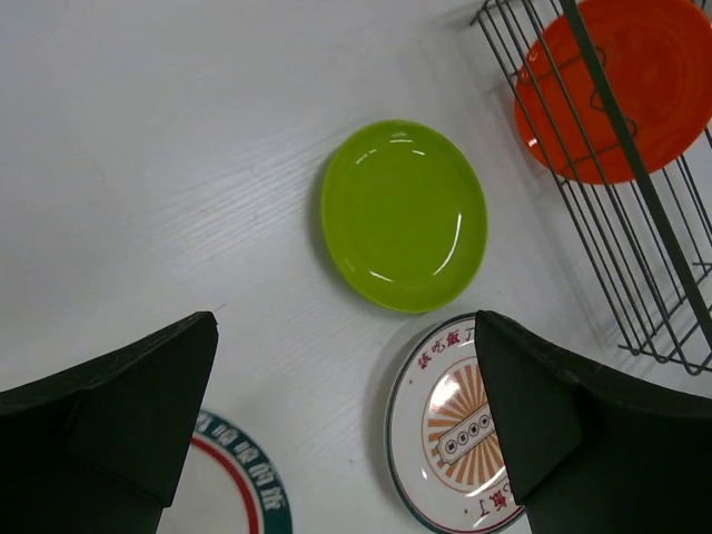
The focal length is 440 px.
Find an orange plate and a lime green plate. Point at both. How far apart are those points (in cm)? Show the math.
Orange plate: pixel (653, 43), depth ≈ 32.7 cm
Lime green plate: pixel (404, 211), depth ≈ 34.7 cm
Difference in the image plane ≈ 22.5 cm
Depth difference = 34.7 - 32.7 = 2.0 cm
Distance = √(difference in the image plane² + depth difference²) = √(22.5² + 2.0²) = 22.6 cm
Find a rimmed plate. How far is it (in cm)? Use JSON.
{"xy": [446, 466], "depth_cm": 34.8}
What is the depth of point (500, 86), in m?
0.410
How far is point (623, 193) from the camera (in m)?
0.476
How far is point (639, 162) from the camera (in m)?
0.314
